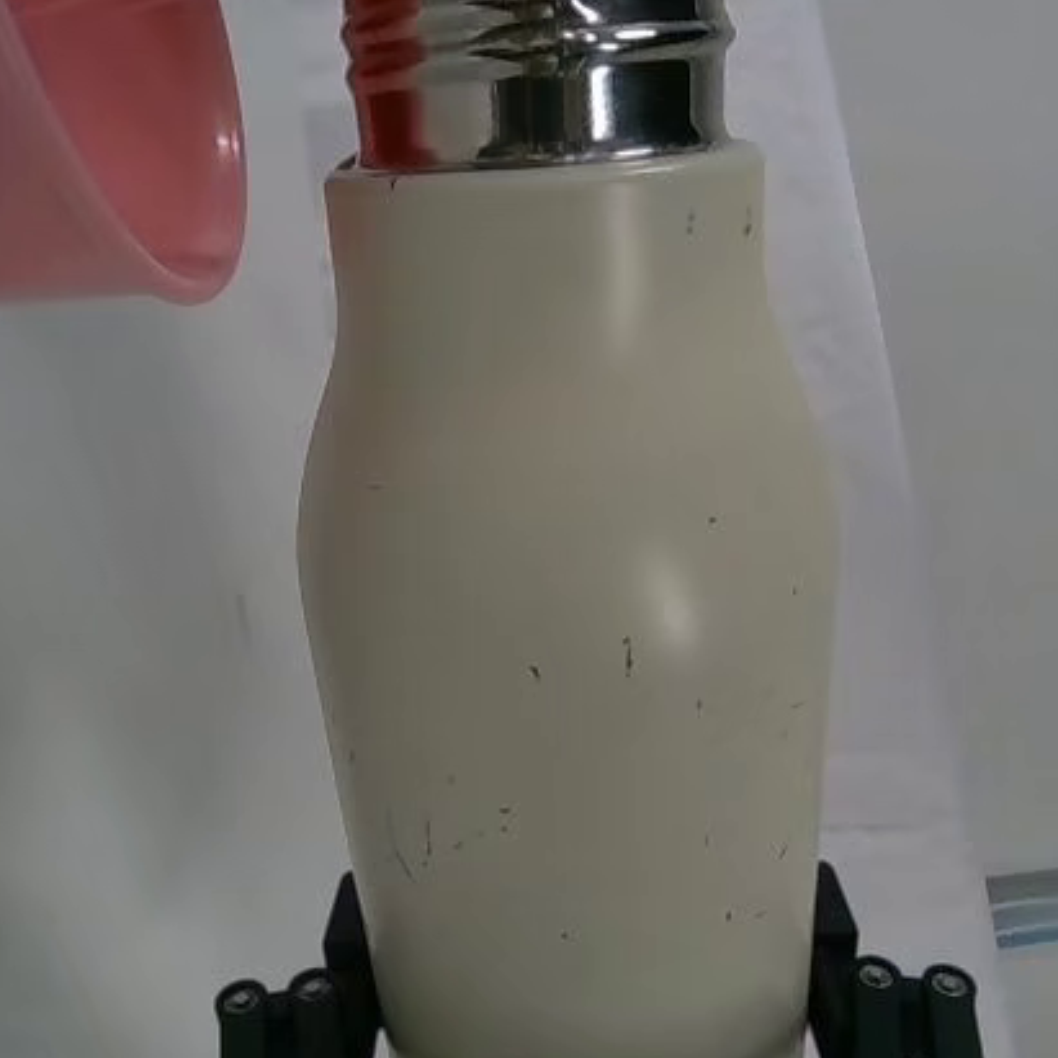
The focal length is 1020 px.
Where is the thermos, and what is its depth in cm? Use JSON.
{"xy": [567, 634], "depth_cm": 11.2}
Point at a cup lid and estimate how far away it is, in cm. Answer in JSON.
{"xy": [536, 45], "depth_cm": 9.6}
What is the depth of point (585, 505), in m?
0.11
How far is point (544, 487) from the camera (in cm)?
10.7
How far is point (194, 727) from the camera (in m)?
0.30
